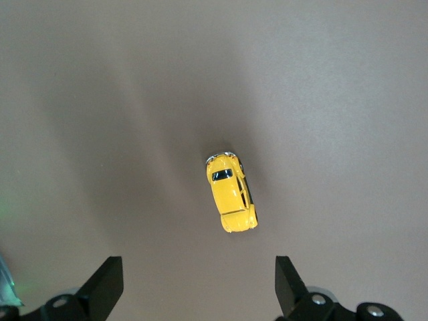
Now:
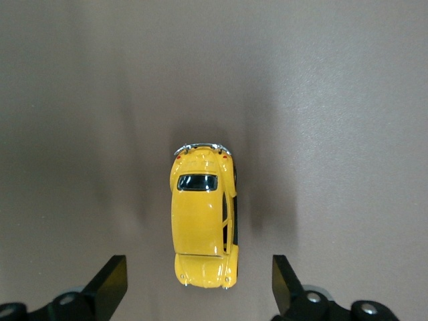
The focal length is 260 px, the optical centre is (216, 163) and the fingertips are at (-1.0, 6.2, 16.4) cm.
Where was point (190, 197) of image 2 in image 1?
[220, 183]
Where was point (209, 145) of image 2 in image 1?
[223, 153]
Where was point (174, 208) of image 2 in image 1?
[213, 191]
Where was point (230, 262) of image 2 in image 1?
[251, 213]
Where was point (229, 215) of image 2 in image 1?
[243, 187]
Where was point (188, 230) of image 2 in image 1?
[223, 200]
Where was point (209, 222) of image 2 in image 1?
[233, 193]
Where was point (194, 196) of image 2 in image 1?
[222, 182]
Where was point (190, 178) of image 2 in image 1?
[218, 173]
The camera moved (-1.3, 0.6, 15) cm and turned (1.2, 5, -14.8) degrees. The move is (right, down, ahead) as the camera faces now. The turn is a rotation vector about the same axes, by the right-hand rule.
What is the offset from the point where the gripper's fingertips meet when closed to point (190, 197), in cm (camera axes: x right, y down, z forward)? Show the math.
Same point in image 1: (220, 183)
Lens distortion: small
Corrected for the turn = (220, 183) rotated by (-1.2, -5, 14.8) degrees = (192, 186)
Parallax in y = 186 - 197 = -11 px
Pixels from centre = 186 - 163 = 23 px
Depth = (focal length * move down - pixels from centre * move ahead) / parallax = (260 * 0.6 - 23 * 15) / (-11) = (156 - 345) / (-11) = -189 / (-11) = 17.2 cm
Right of the camera = (x - centre x) * depth / focal length = (190 - 216) * 17.2 / 260 = -1.7 cm
Down from the camera = (y - centre y) * depth / focal length = (197 - 163) * 17.2 / 260 = 2.2 cm
From the fingertips = (right, down, depth) - fingertips = (-1.7, 2.2, 17.2) - (-1.0, 6.2, 16.4) = (-0.7, -4.0, 0.8) cm
Between the fingers? no
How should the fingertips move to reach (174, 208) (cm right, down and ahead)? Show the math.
Same point in image 1: (213, 191)
Lens distortion: small
Corrected for the turn = (213, 191) rotated by (-1.2, -5, 14.8) degrees = (183, 192)
Parallax in y = 192 - 208 = -16 px
Pixels from centre = 192 - 163 = 29 px
Depth = (focal length * move down - pixels from centre * move ahead) / parallax = (260 * 0.6 - 29 * 15) / (-16) = (156 - 435) / (-16) = -279 / (-16) = 17.4 cm
Right of the camera = (x - centre x) * depth / focal length = (174 - 216) * 17.4 / 260 = -2.8 cm
Down from the camera = (y - centre y) * depth / focal length = (208 - 163) * 17.4 / 260 = 3.0 cm
From the fingertips = (right, down, depth) - fingertips = (-2.8, 3.0, 17.4) - (-1.0, 6.2, 16.4) = (-1.8, -3.2, 1.0) cm
Between the fingers? no
